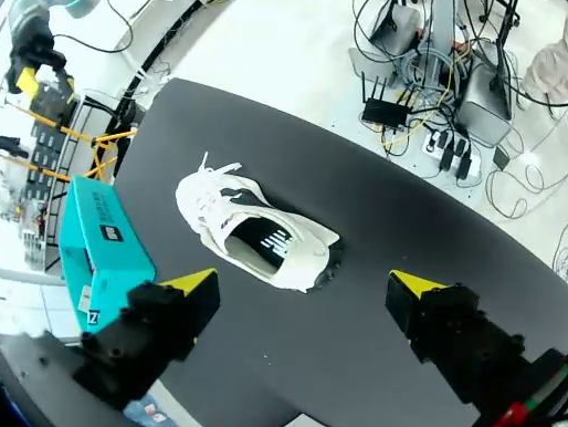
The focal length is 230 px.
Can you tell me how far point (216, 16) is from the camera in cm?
183.8

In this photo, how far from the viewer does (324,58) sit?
1196mm

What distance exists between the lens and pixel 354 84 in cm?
101.2

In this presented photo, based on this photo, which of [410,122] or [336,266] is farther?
[410,122]

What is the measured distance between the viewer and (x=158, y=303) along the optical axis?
0.216 ft

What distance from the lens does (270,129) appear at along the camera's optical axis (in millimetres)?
378

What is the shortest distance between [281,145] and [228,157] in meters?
0.11

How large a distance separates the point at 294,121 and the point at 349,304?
0.29 meters

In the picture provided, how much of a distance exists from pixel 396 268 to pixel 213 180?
280 mm

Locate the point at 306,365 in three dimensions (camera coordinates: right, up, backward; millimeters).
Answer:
(30, -231, -298)

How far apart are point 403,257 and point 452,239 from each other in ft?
0.23

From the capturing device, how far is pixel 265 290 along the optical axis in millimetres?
342

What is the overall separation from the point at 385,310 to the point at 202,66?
2213 mm

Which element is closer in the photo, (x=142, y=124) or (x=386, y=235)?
(x=386, y=235)

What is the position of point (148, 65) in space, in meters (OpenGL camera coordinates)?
(-1.850, 1.879, -2.235)

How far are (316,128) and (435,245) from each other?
24.4 cm

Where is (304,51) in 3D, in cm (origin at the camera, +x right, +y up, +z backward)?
(12.0, 106.5, -126.7)

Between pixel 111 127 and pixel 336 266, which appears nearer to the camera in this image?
pixel 336 266

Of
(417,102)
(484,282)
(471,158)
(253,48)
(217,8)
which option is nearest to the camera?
(484,282)

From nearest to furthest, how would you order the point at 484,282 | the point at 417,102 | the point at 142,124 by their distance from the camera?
1. the point at 484,282
2. the point at 142,124
3. the point at 417,102

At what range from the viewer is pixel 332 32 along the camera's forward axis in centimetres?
119.7

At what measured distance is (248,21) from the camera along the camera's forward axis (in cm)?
157.8

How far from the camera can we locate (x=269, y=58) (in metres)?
1.39
